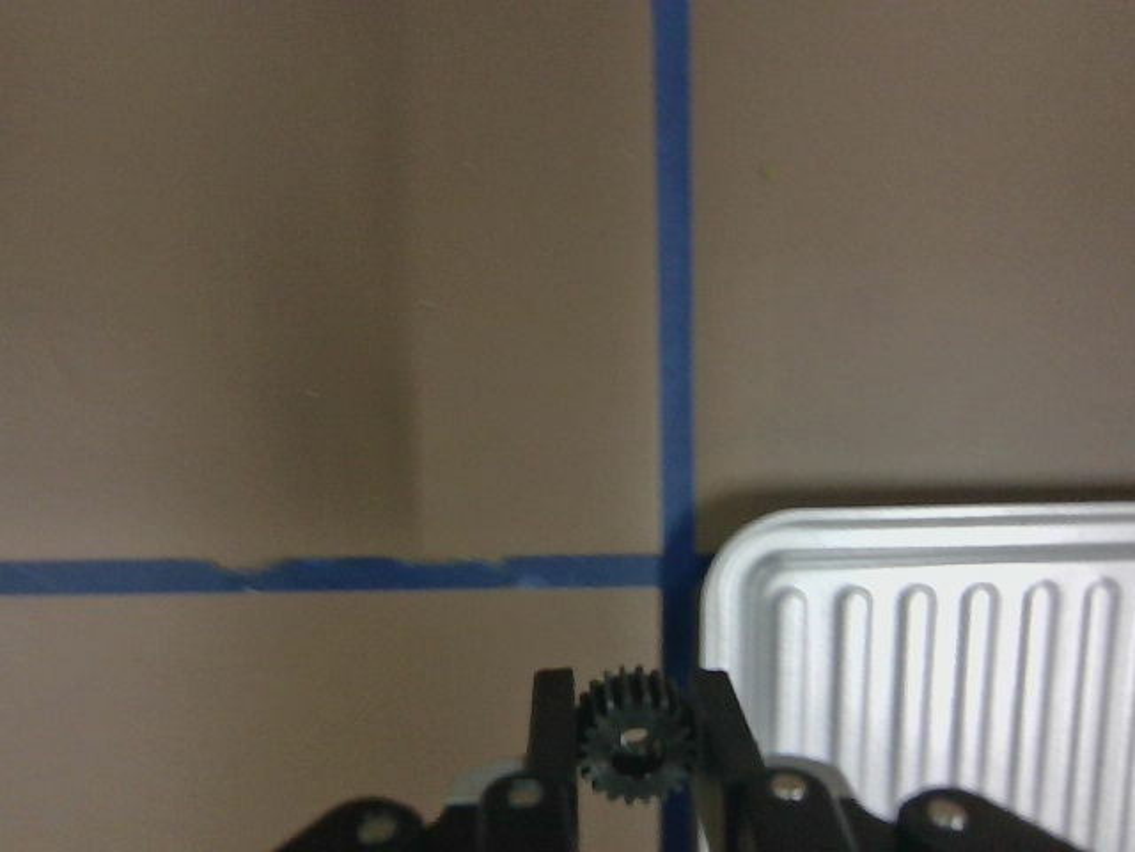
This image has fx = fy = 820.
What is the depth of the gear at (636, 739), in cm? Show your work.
True span ≈ 2.2 cm
Opposite edges: (634, 671), (639, 799)
Span in pixels = √((639 − 634)² + (799 − 671)²) = 128 px
Depth = focal length × true span / span in pixels = 820 × 2.2 / 128 = 14.1 cm
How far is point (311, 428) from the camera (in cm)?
23.0
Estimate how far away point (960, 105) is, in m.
0.234
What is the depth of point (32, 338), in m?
0.220
